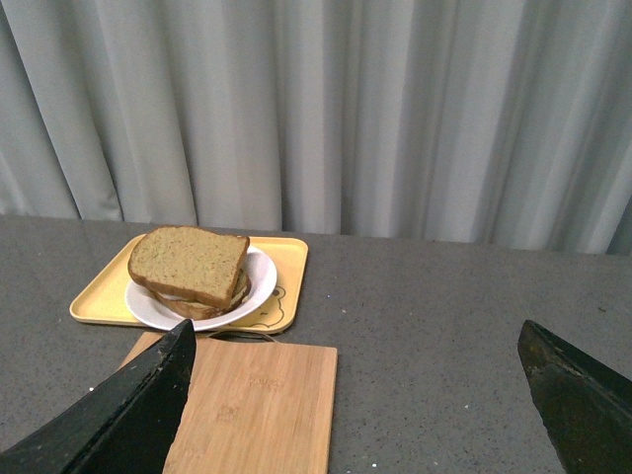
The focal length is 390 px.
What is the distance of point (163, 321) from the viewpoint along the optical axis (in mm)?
483

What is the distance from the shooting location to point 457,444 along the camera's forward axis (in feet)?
1.208

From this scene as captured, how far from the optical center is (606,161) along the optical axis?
2.021ft

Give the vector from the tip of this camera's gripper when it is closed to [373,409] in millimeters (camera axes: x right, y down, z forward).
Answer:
(51, 149, 300)

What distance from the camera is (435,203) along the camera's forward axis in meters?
0.706

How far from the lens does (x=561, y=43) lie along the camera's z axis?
0.552 m

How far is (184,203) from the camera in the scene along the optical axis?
0.719m

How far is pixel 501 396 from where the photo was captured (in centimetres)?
41.4

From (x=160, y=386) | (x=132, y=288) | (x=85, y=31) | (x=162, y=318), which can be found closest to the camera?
(x=160, y=386)

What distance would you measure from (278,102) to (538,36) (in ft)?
1.286

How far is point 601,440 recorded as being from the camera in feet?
0.244

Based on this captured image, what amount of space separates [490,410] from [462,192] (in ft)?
1.235

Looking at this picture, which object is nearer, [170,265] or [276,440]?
[276,440]

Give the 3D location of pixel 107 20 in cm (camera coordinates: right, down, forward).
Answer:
(-29.1, -30.9, 54.2)

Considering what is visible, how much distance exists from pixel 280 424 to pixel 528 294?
40.4 centimetres

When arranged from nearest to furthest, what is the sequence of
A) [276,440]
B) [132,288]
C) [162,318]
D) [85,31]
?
1. [276,440]
2. [162,318]
3. [132,288]
4. [85,31]

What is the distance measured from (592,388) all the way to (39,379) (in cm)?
52.9

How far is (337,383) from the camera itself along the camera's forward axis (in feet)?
1.404

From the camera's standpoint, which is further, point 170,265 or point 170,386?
point 170,265

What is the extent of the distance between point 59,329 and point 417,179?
1.920ft

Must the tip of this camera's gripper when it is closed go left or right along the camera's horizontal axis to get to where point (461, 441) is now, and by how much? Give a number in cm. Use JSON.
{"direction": "right", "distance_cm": 13.0}

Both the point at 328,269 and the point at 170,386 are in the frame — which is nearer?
the point at 170,386

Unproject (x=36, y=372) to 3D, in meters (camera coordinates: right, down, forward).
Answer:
(-0.321, 0.150, 0.445)

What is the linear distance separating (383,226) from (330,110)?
0.742ft

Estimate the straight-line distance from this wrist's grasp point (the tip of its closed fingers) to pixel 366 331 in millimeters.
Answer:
411

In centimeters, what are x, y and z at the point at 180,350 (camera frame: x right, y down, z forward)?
(-3.1, 2.5, 8.9)

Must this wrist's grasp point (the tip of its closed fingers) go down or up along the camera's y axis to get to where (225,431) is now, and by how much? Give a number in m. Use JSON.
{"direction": "down", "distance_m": 0.154}
